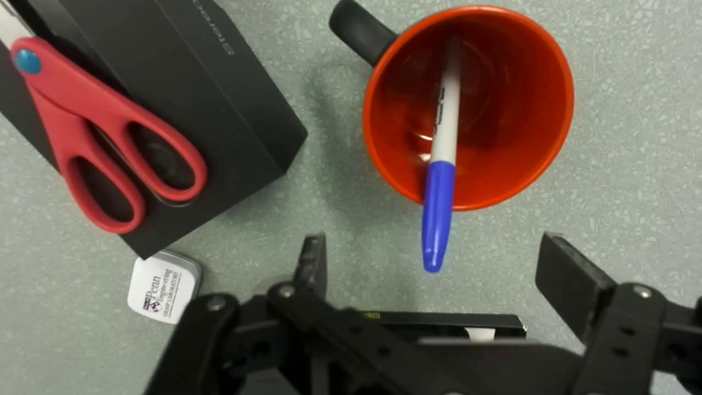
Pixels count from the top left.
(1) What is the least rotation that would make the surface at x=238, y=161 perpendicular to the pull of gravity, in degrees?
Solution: 2 degrees
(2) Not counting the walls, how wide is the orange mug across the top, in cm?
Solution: 8.2 centimeters
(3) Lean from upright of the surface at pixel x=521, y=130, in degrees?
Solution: 7 degrees
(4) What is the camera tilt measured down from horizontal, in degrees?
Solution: 66 degrees
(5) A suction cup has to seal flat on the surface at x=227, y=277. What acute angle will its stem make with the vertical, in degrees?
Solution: 0 degrees
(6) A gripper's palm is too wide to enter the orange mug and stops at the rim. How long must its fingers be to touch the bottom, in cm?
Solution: 7.5 centimeters
